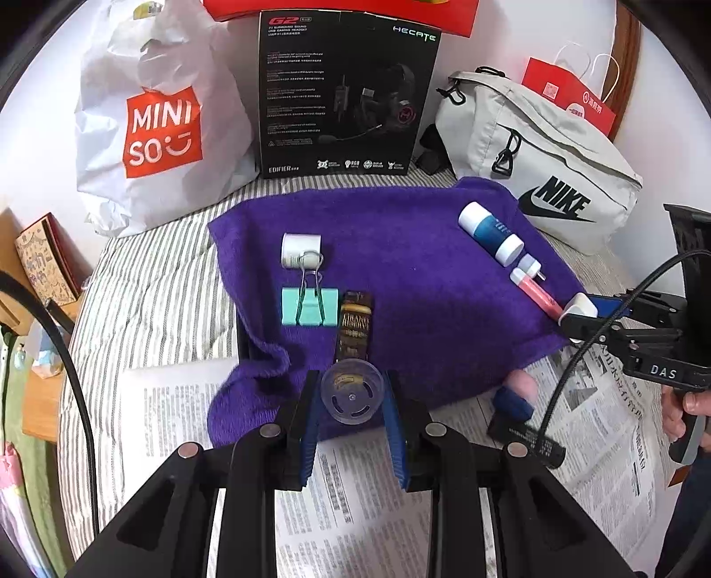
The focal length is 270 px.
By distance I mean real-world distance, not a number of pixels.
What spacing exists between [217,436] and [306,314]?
106 mm

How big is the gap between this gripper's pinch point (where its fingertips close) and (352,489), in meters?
0.08

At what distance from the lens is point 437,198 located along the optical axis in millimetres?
283

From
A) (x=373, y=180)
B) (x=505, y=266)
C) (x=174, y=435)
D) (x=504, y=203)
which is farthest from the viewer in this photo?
(x=373, y=180)

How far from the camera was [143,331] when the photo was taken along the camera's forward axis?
0.612 feet

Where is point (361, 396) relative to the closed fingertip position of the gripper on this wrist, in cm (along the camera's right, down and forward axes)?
(0.5, 0.4, -1.2)

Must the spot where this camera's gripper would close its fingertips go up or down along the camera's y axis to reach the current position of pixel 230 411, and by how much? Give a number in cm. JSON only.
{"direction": "down", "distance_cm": 2.0}

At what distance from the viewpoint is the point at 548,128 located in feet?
0.79

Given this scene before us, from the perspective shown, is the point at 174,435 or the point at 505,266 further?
the point at 505,266

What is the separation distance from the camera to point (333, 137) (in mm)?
296

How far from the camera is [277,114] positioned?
0.25 meters

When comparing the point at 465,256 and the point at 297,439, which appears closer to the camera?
the point at 297,439

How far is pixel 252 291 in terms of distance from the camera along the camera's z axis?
0.18 meters

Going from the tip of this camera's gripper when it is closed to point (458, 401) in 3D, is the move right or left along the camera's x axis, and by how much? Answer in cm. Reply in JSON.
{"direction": "right", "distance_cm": 7.9}

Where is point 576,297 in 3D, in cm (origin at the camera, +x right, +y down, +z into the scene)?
(18.2, -1.0, 16.5)

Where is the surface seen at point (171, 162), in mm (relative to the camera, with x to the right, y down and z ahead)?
(-173, -141, 192)

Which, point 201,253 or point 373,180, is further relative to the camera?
point 373,180

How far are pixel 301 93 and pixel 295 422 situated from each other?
32.5cm

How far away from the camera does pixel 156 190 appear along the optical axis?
0.21m

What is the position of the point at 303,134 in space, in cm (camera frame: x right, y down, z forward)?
(-5.9, -21.6, 28.4)

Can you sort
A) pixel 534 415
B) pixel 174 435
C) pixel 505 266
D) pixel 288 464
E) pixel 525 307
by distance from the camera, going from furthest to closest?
pixel 505 266 → pixel 525 307 → pixel 534 415 → pixel 174 435 → pixel 288 464

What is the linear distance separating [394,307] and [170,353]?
0.611ft

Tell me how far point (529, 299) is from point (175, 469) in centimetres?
30.7

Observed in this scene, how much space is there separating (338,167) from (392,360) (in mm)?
275

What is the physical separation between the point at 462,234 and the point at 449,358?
0.16m

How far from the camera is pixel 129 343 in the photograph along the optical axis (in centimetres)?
17.8

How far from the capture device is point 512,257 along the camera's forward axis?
0.25 m
